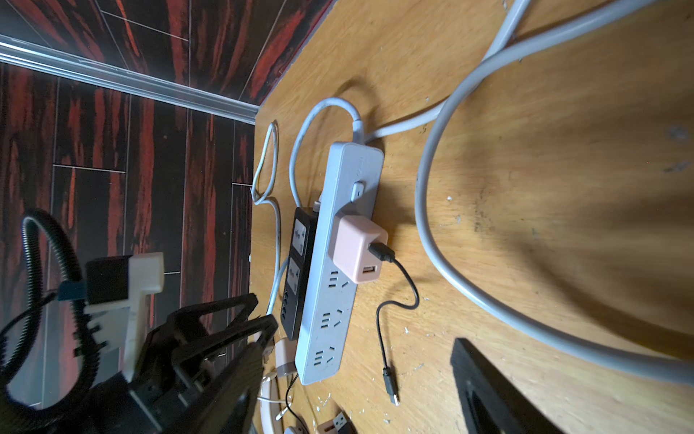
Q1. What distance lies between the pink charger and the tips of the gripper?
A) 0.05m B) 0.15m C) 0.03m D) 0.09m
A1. D

